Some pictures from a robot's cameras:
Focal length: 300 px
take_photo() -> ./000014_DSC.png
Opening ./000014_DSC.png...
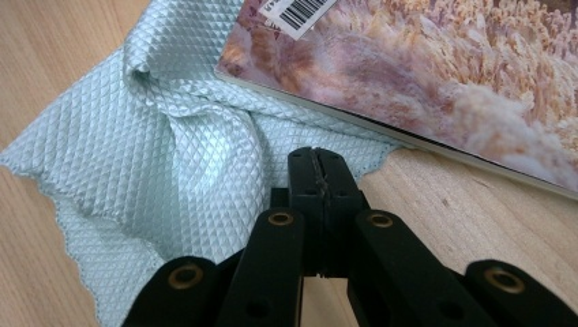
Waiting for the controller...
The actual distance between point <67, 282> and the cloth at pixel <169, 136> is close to 2.7 inches.
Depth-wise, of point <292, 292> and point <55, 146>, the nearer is point <292, 292>.
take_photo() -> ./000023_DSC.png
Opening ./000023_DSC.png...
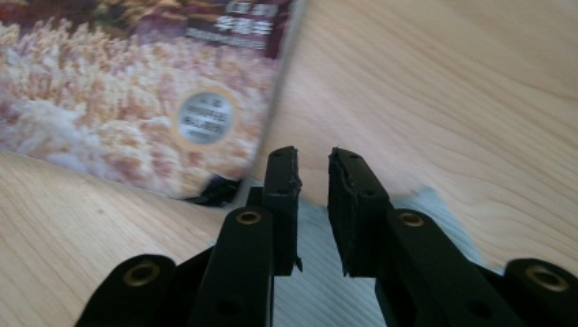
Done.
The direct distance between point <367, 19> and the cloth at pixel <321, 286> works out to 5.2 inches.
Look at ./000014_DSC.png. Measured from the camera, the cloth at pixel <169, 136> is 4.1 inches away.
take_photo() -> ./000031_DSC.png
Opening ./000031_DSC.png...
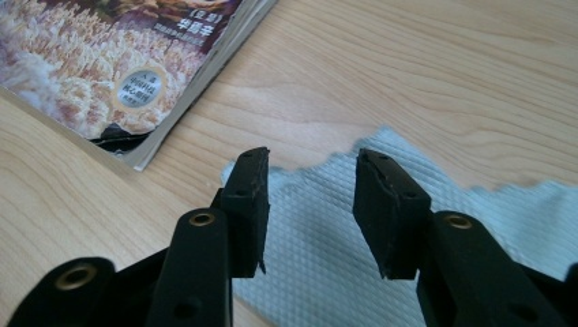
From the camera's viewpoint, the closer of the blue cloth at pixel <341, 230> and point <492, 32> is the blue cloth at pixel <341, 230>.
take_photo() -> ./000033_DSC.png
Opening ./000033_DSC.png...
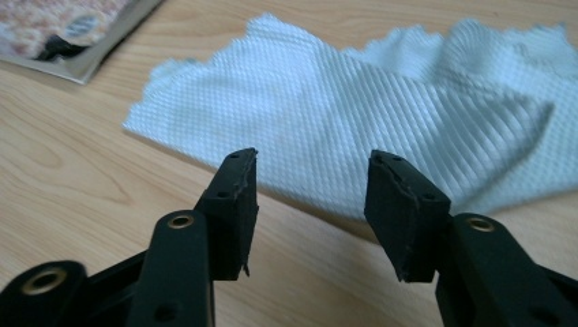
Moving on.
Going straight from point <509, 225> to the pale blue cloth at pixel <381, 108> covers 2.8 inches.
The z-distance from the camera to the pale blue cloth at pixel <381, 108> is 5.3 inches.
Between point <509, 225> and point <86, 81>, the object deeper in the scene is point <86, 81>.
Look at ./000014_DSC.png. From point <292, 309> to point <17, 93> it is 5.7 inches.
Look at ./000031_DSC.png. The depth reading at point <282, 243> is 5.1 inches.
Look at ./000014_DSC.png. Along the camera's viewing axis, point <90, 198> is 3.7 inches out.
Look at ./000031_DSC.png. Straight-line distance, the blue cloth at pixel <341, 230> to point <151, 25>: 6.2 inches.
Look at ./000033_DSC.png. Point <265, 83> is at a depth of 6.4 inches.
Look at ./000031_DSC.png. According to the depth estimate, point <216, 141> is 6.0 inches from the camera.
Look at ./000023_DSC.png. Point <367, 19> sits 6.0 inches from the camera.
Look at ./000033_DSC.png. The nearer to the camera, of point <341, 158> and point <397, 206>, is point <397, 206>.
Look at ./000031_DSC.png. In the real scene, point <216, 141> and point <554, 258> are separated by 6.3 inches, point to point.
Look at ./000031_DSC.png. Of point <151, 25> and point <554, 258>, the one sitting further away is point <151, 25>.
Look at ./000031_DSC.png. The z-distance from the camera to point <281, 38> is 6.9 inches.
